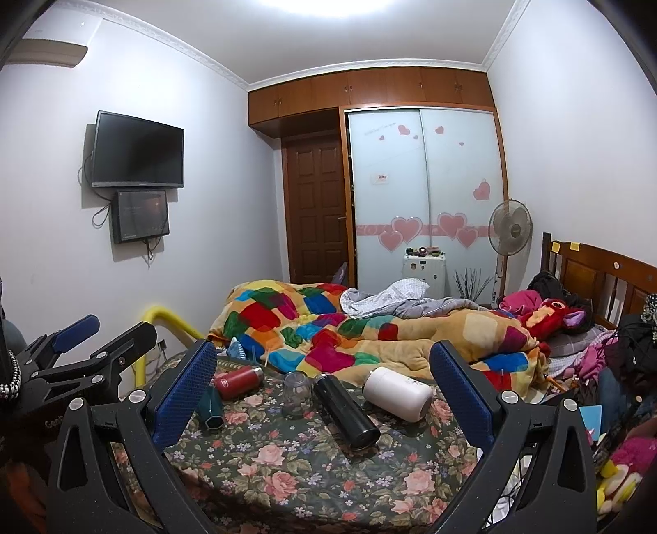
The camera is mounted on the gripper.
Camera distance of point (253, 259)?
A: 262 centimetres
B: 898 centimetres
C: 595 centimetres
D: 395 centimetres
A
Work out how far point (446, 131) is from the camera's viewpoint.
A: 264 centimetres
B: 188 centimetres
B
How far away does point (318, 117) sit from the point where this was shot?
A: 580 centimetres
B: 234 centimetres
C: 368 centimetres
B
depth from camera for point (299, 343)
A: 102 centimetres
B: 27 centimetres
C: 52 centimetres
A
